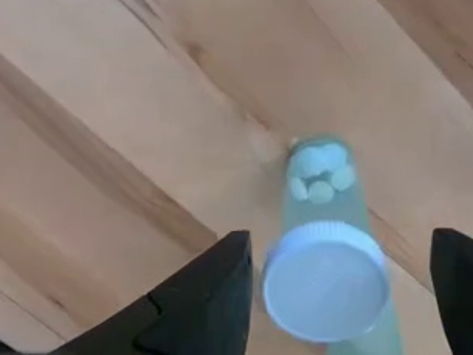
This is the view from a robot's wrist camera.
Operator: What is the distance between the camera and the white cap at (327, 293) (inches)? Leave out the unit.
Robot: 4.0
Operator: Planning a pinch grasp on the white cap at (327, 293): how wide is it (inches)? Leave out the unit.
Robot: 1.0
